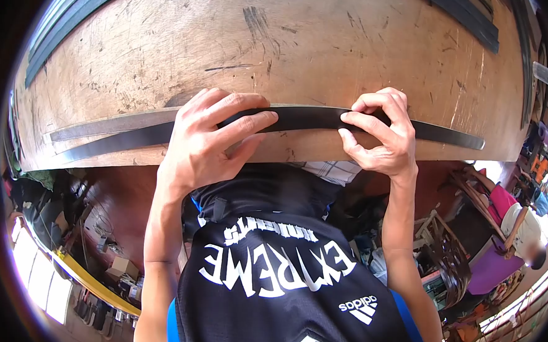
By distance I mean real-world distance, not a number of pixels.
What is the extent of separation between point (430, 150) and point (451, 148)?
2.85 inches

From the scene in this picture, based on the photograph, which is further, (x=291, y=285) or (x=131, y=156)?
(x=131, y=156)

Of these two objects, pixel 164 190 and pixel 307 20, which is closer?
pixel 307 20

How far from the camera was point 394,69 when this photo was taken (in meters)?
0.192

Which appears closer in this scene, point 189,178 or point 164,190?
point 189,178

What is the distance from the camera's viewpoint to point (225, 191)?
1.371 feet

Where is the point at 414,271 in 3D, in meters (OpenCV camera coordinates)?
(0.257, 0.194, 0.249)

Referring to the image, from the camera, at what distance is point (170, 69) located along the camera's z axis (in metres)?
0.191

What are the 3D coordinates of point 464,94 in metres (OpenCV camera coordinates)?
(0.345, -0.142, 0.192)

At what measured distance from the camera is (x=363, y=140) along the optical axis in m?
0.251

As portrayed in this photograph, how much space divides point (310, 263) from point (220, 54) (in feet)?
1.039

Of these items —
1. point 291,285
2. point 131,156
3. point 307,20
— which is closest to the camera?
point 307,20

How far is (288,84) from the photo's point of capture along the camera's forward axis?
0.695ft

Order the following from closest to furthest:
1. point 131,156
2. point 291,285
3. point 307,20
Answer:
point 307,20 < point 291,285 < point 131,156

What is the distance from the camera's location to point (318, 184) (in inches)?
17.06

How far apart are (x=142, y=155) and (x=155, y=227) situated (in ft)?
0.383

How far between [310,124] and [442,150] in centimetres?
28.1

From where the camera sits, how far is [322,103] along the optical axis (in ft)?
0.737

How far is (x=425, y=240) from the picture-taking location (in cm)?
164.7

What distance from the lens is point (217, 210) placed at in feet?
1.185

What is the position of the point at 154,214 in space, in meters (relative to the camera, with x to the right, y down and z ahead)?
(-0.180, 0.065, 0.239)

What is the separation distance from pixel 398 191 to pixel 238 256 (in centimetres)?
27.5

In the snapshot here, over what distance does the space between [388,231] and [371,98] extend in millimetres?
273
